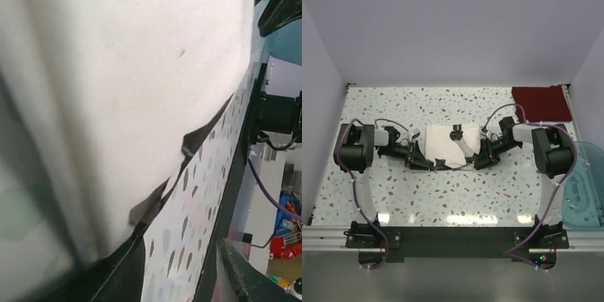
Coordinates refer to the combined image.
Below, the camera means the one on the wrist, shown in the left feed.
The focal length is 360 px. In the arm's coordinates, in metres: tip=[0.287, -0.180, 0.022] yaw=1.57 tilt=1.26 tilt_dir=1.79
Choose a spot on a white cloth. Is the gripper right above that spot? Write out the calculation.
White cloth: at (83, 74)
Spot straight below the gripper: (131, 232)
Error right in the image ≈ -0.029 m
Error up in the image ≈ 0.080 m
Image right, in the arm's axes = (cos(yaw), sin(yaw)) = (cos(1.57), sin(1.57)) = (0.001, 1.000)
Image up, in the arm's axes = (-sin(yaw), cos(yaw)) = (-1.000, 0.001)
Move = error right × image right + error up × image up = -0.029 × (0.001, 1.000) + 0.080 × (-1.000, 0.001) = (-0.080, -0.029) m
New position = tip + move = (0.287, -0.180) + (-0.080, -0.029) = (0.207, -0.209) m
Length of the move = √((-0.080)² + (-0.029)²) = 0.085 m
Lined up (within 0.02 m)? 0.085 ≥ 0.02, so no
